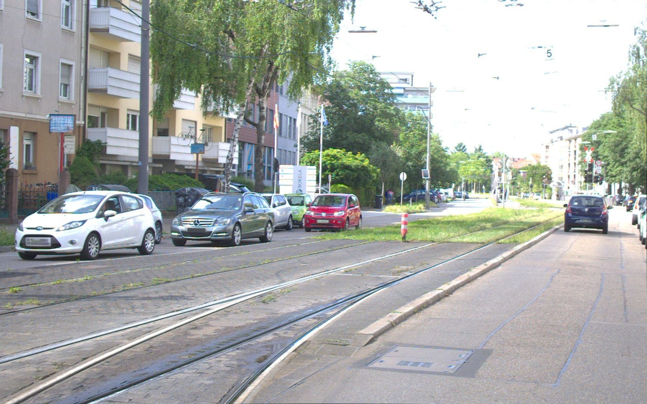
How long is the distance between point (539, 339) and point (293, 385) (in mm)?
4196

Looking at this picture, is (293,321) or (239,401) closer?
(239,401)

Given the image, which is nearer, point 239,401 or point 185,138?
point 239,401

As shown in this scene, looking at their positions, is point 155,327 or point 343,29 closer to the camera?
point 155,327

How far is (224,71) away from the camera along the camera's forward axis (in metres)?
45.0

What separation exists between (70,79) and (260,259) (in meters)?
30.8

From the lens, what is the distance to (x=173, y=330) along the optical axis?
11.8 meters

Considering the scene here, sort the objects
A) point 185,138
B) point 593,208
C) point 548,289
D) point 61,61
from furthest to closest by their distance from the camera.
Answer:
point 185,138
point 61,61
point 593,208
point 548,289

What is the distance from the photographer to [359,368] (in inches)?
390

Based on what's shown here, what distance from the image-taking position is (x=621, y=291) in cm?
1872

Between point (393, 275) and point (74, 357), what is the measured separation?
10.5m

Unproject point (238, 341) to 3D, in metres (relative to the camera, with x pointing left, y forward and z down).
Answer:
(0.81, 11.33, 1.40)

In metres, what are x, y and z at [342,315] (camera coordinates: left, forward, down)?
(-0.25, 13.69, 1.39)

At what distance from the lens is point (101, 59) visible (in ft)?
184

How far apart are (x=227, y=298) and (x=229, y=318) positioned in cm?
224

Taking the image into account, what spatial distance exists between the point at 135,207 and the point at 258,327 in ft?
44.5

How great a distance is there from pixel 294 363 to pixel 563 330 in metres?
4.07

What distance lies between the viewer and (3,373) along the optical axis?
9.04 metres

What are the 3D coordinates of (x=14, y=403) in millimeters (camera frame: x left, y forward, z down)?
(2087, 7857, 1393)

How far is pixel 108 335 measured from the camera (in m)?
11.4

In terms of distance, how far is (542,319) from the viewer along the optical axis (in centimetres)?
1385

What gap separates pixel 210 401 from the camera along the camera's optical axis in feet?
26.8

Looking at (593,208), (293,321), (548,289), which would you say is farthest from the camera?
(593,208)
